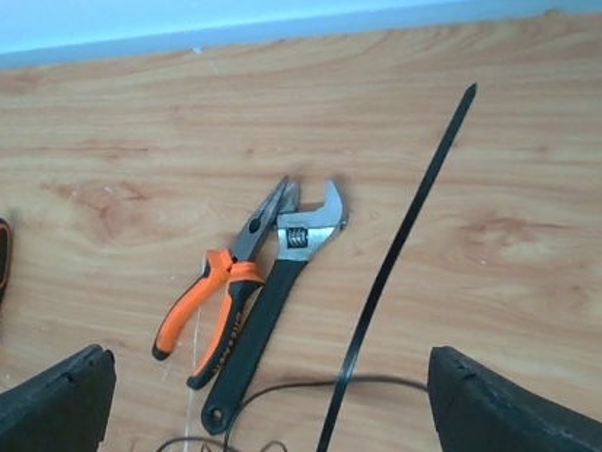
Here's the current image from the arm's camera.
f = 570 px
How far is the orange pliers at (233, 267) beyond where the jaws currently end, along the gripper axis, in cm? About 18.3 centimeters
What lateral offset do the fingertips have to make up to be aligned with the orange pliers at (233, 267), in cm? 2.1 centimeters to the left
